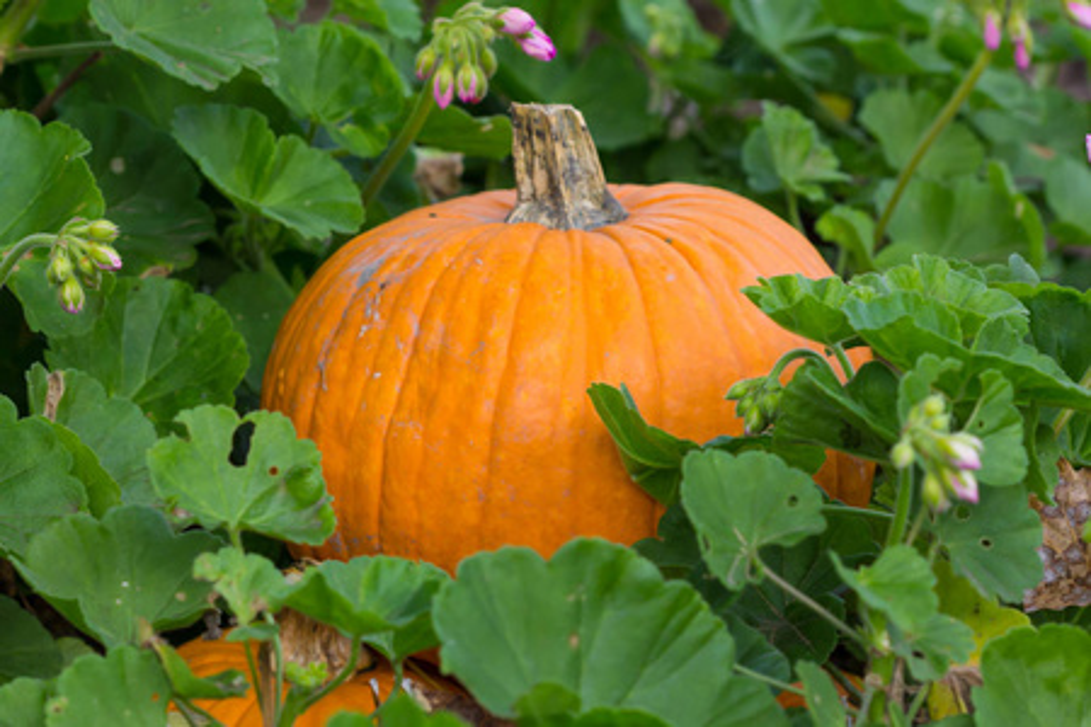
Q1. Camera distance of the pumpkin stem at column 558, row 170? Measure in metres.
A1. 0.970 metres.

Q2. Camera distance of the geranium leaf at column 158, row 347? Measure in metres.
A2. 0.970 metres.

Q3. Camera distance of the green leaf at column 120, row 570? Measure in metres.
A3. 0.781 metres.

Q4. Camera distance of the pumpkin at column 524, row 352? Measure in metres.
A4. 0.894 metres.

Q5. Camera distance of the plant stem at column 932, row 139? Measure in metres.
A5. 1.140 metres.

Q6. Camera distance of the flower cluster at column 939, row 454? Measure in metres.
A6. 0.705 metres.

